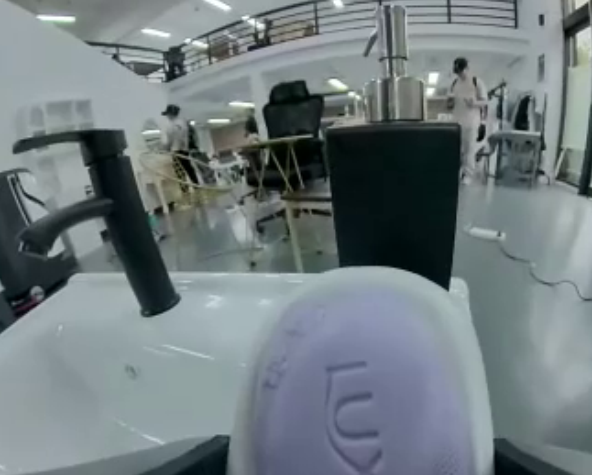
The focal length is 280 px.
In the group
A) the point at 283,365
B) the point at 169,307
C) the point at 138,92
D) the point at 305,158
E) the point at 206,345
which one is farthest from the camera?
the point at 138,92

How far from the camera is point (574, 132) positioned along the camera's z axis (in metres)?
2.823

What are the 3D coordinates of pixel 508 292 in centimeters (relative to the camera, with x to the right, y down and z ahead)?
(91.8, 20.3, 96.6)

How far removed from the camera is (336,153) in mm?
133

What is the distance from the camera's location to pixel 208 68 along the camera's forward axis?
19.162 feet

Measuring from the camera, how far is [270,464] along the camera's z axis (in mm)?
58

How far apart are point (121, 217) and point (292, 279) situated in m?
0.172

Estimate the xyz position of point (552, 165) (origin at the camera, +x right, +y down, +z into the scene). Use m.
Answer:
(3.894, -1.396, 3.293)

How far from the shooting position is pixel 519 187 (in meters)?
3.053

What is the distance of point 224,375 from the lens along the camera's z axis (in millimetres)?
190

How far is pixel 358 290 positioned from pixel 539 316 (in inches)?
46.47

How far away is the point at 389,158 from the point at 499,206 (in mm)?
2856

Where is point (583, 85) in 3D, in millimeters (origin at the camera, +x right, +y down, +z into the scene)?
(3683, -2438, 2484)

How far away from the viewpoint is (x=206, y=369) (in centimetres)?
20.0

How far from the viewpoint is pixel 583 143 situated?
2.619 m

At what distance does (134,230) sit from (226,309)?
0.379ft

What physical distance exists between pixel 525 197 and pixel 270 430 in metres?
3.641

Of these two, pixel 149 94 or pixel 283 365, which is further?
pixel 149 94

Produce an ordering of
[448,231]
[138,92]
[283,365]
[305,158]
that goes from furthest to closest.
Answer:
[138,92] > [305,158] > [448,231] > [283,365]

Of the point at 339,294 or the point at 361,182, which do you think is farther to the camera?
the point at 361,182

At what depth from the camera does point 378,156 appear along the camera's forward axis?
124 millimetres

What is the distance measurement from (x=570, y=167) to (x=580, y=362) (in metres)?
4.244

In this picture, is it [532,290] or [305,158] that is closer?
[532,290]
